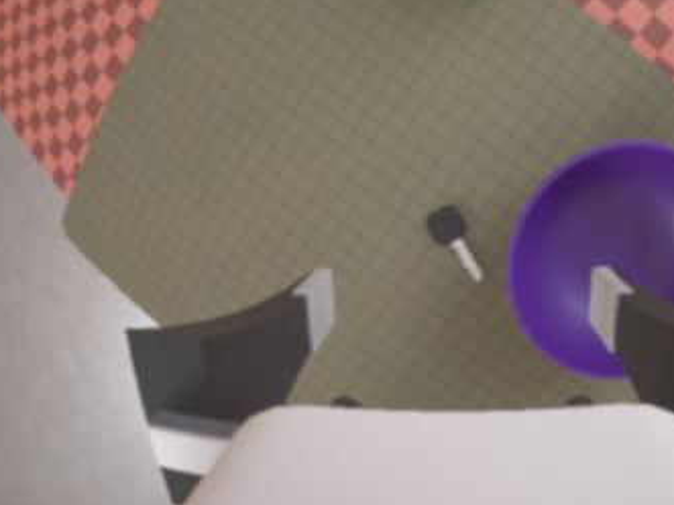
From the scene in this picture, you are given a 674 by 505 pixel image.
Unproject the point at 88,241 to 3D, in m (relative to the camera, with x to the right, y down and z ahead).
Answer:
(-0.213, -0.004, 0.400)

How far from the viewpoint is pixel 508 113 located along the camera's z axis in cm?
28.2

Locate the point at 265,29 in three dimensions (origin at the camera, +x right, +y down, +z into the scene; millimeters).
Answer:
(-52, -144, 311)

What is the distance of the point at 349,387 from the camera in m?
0.362

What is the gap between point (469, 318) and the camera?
32.3 centimetres

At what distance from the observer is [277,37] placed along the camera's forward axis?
310 millimetres

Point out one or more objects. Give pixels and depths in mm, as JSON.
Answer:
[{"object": "key", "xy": [451, 233], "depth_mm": 308}, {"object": "bowl", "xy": [624, 231], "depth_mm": 276}]

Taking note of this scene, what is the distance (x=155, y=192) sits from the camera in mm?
366

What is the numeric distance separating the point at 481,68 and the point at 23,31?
405mm

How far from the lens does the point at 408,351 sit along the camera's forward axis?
1.119 feet

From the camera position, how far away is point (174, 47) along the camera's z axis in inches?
13.14

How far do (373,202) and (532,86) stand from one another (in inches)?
4.84

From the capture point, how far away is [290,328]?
4.98 inches
